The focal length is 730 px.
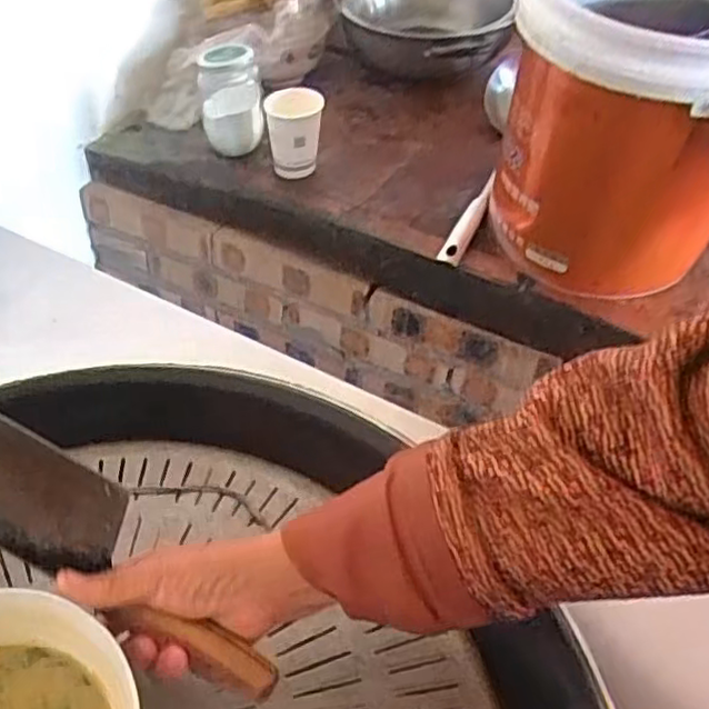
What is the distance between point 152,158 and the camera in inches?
40.06

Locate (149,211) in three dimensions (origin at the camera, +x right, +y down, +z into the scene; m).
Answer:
(-0.292, -0.200, 1.031)

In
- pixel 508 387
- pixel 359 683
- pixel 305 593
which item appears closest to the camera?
pixel 305 593

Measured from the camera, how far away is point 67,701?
380 millimetres

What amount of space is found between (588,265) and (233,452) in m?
0.43

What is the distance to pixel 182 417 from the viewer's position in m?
0.60

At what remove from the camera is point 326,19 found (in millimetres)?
1111

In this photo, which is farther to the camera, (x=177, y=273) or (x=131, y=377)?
(x=177, y=273)

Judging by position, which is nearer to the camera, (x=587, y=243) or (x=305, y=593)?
(x=305, y=593)

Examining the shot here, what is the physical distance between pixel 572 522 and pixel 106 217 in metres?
0.90

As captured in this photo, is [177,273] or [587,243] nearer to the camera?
[587,243]

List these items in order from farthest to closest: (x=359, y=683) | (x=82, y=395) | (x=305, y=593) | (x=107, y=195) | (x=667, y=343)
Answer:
(x=107, y=195)
(x=82, y=395)
(x=359, y=683)
(x=305, y=593)
(x=667, y=343)

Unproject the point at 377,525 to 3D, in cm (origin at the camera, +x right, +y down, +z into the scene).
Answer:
(1.1, 9.3, 39.4)

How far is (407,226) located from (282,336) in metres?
0.24

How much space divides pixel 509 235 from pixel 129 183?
0.53 m

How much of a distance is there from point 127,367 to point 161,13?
68.1 cm

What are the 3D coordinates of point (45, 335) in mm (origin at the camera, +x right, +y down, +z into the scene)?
(-284, -19, 639)

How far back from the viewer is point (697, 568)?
0.35 m

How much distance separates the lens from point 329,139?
0.99 m

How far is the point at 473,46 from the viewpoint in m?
1.00

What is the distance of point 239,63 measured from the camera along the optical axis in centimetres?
93.4

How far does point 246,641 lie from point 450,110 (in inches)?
33.44

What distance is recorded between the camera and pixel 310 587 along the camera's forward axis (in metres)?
0.40
